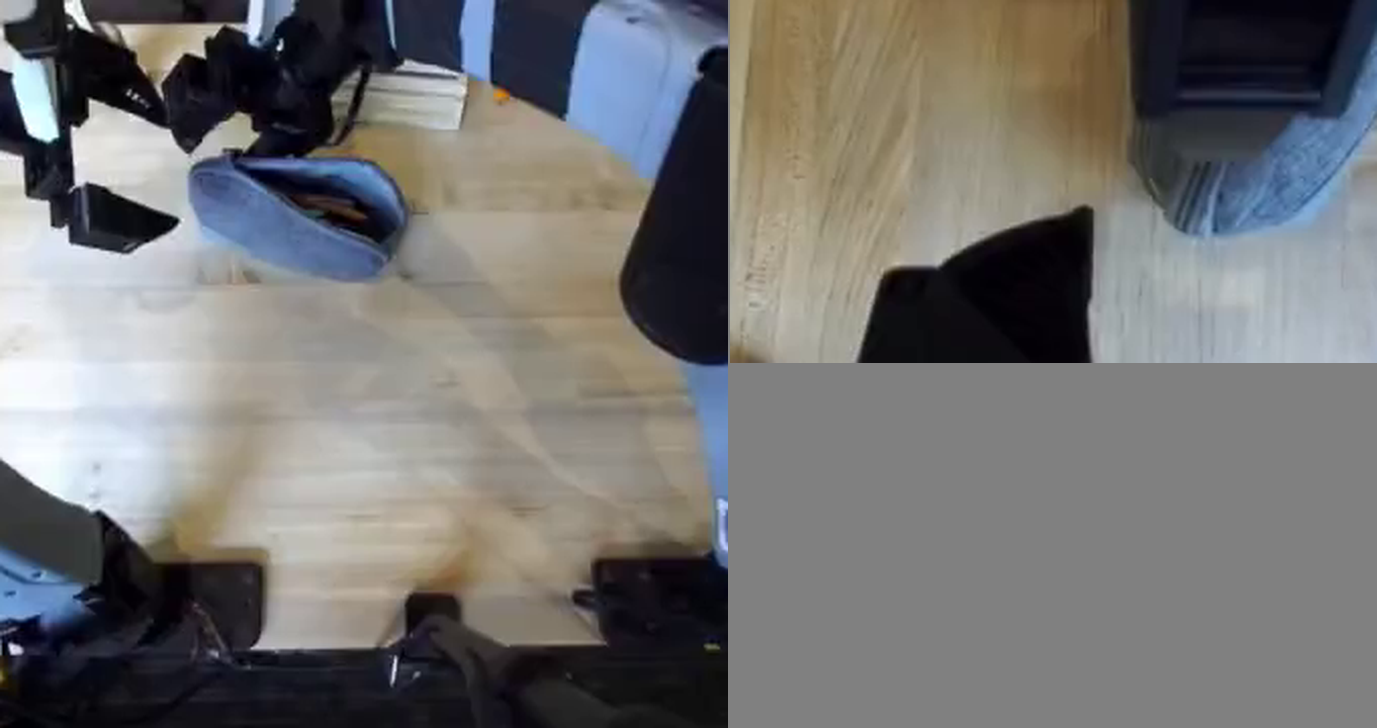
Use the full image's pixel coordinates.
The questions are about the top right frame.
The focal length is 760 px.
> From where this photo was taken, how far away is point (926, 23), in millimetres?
347
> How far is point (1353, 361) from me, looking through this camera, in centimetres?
27.8
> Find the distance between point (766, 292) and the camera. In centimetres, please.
36.1
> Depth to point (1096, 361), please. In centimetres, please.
30.8
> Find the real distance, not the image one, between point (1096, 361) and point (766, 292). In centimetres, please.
16.0
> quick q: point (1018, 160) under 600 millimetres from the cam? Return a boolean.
True
